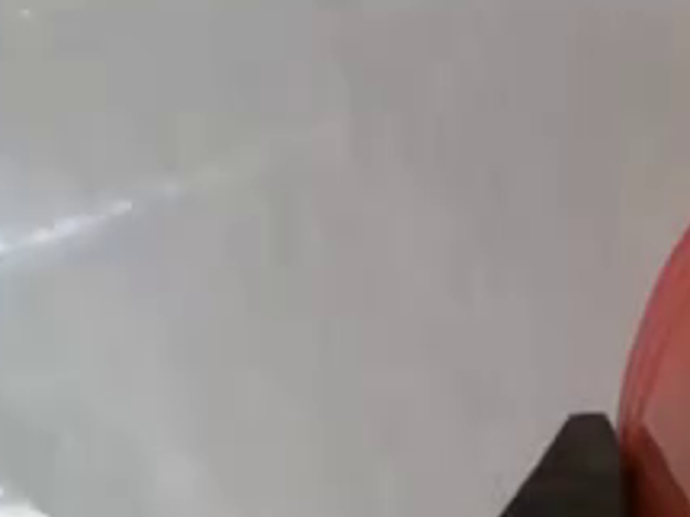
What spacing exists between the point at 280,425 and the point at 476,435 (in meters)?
0.041

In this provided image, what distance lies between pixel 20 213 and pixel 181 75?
0.047 meters

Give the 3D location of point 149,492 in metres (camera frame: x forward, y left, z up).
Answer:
(0.229, 0.040, -0.050)

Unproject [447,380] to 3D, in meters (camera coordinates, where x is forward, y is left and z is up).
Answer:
(0.195, -0.020, -0.023)

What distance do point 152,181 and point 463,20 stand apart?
6.9cm

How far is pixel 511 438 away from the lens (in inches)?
7.63

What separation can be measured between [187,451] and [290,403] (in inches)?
1.07

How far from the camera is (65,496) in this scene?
0.778ft

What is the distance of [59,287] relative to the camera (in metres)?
0.221

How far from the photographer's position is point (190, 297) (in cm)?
21.0

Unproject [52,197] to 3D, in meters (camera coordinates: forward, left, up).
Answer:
(0.215, 0.055, 0.012)

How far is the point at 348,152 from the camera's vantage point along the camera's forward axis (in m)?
0.189

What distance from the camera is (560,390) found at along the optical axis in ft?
0.614

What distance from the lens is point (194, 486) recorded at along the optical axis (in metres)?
0.224

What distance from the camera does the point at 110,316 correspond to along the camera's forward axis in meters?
0.218

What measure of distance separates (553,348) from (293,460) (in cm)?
6.0

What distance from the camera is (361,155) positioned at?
18.8 centimetres
